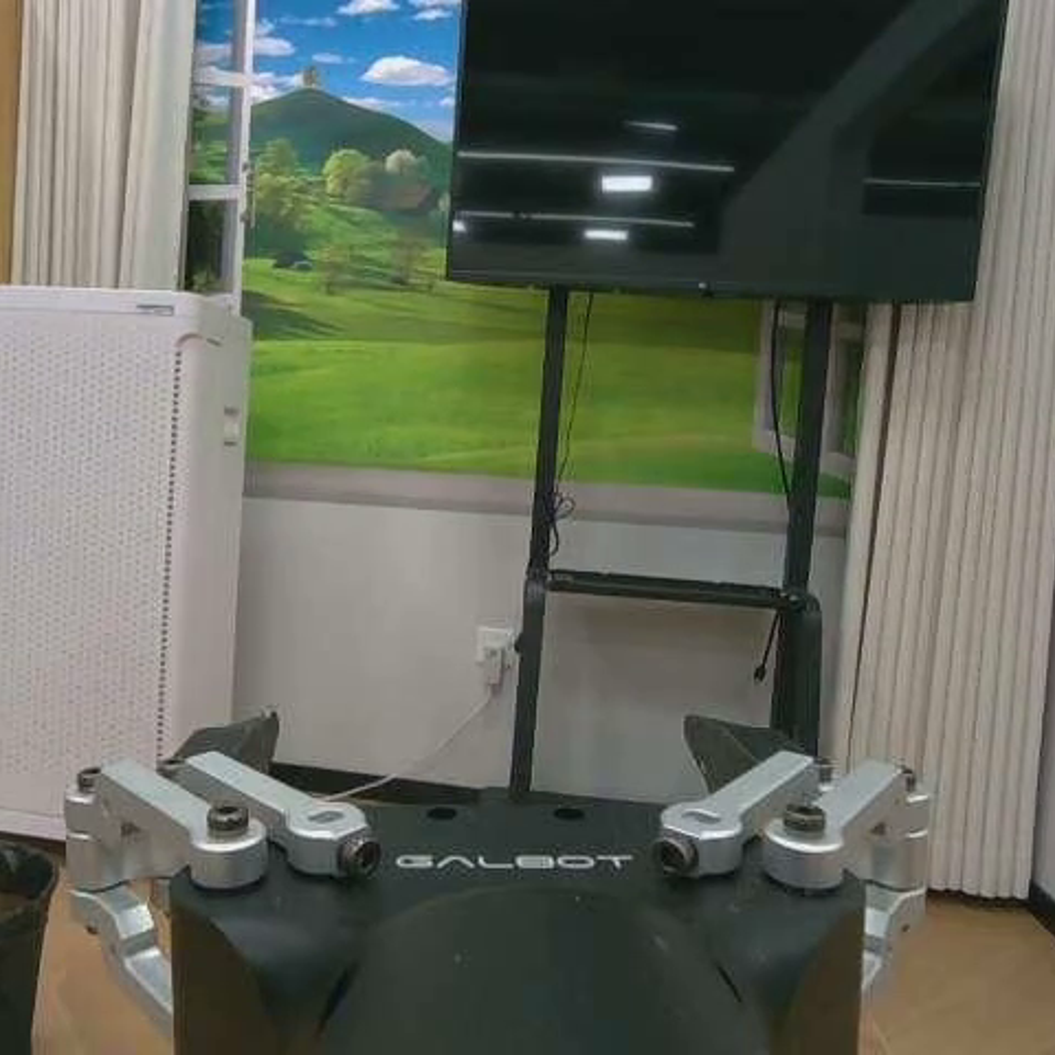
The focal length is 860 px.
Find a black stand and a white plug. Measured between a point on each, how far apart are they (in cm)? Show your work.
Black stand: pixel (801, 627), depth: about 161.7 cm
White plug: pixel (493, 658), depth: about 193.4 cm
Gap across the image: about 57.0 cm
Depth gap = 193.4 - 161.7 = 31.7 cm
Total distance = sqrt(gap across the image^2 + depth gap^2) = sqrt(57.0^2 + 31.7^2) = 65.2 cm
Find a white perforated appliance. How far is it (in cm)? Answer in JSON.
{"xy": [80, 416], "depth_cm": 152.2}
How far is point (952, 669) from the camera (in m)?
1.657
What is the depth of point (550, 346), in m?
1.759
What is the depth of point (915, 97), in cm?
151.3
